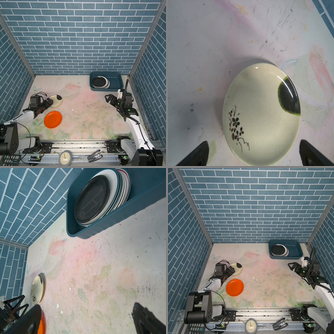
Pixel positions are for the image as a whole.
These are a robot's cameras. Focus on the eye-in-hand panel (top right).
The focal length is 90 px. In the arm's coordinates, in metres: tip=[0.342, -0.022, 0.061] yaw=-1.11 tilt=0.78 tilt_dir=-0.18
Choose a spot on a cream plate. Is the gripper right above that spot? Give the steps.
Cream plate: at (261, 115)
Where the gripper would land: (236, 132)
Error right in the picture ≈ 0.047 m
Error up in the picture ≈ 0.020 m
Picture right, in the arm's axes = (cos(yaw), sin(yaw)) = (cos(-1.11), sin(-1.11)) = (0.445, -0.896)
Picture up, in the arm's axes = (-sin(yaw), cos(yaw)) = (0.896, 0.445)
Move = error right * picture right + error up * picture up = 0.047 * (0.445, -0.896) + 0.020 * (0.896, 0.445) = (0.039, -0.033) m
New position = tip + move = (0.342, -0.022) + (0.039, -0.033) = (0.381, -0.055) m
Distance to move = sqrt(0.039^2 + (-0.033)^2) = 0.051 m
Lined up (within 0.02 m)? 0.051 >= 0.02, so no
